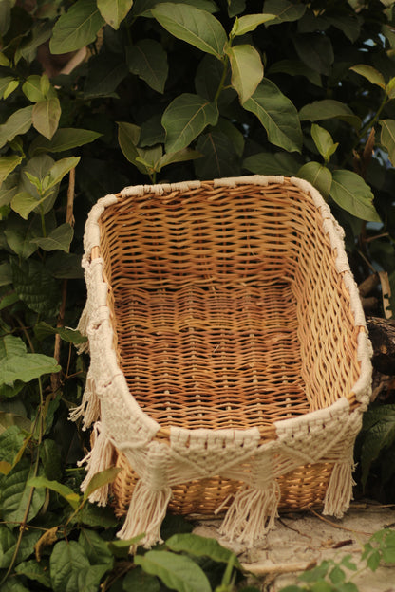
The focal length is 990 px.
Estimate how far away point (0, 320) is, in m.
1.502
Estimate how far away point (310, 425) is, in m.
1.152
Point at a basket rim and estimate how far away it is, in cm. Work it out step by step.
Location: (342, 268)
Edge pixels: (88, 214), (370, 388)
Size in pixels = sqrt((370 - 88)**2 + (388 - 214)**2) = 331 px
Physical size ~ 43.9 cm
Distance = focal length * physical size / size in pixels = 990 * 43.9 / 331 = 131.3 cm
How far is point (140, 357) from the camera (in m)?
1.481
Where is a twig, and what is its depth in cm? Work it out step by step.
Location: (64, 285)
Edge pixels: (54, 393), (73, 169)
Size in pixels = sqrt((73 - 54)**2 + (393 - 169)**2) = 225 px
Physical size ~ 33.1 cm
Distance = focal length * physical size / size in pixels = 990 * 33.1 / 225 = 145.6 cm
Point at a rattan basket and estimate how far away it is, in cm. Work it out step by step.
Location: (220, 352)
Edge pixels: (212, 181), (232, 537)
Size in pixels = sqrt((232 - 212)**2 + (537 - 181)**2) = 357 px
Physical size ~ 52.1 cm
Distance = focal length * physical size / size in pixels = 990 * 52.1 / 357 = 144.5 cm
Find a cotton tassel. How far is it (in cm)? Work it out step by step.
Location: (98, 464)
Edge pixels: (95, 502), (100, 423)
Size in pixels = sqrt((100 - 95)**2 + (502 - 423)**2) = 79 px
Physical size ~ 10.0 cm
Distance = focal length * physical size / size in pixels = 990 * 10.0 / 79 = 125.3 cm
